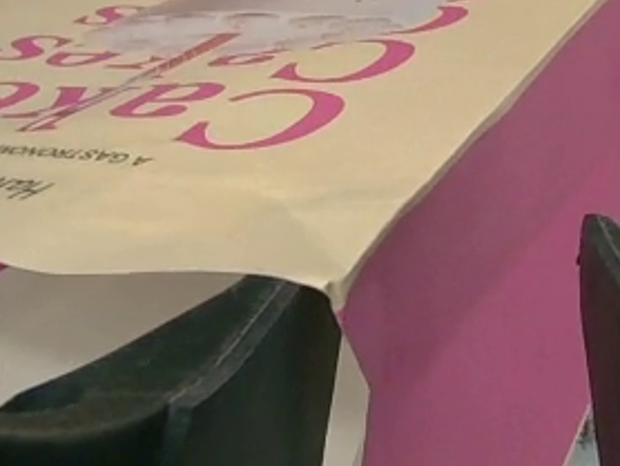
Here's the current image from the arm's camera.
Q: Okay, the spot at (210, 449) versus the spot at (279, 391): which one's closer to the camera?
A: The spot at (210, 449).
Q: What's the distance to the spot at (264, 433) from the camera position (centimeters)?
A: 9.8 cm.
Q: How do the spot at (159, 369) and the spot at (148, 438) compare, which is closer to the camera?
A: The spot at (148, 438).
